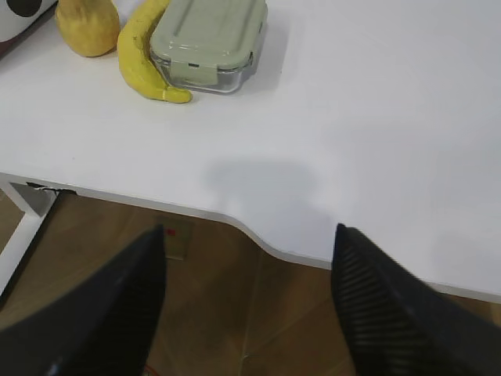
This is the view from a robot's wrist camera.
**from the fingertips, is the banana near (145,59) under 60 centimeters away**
yes

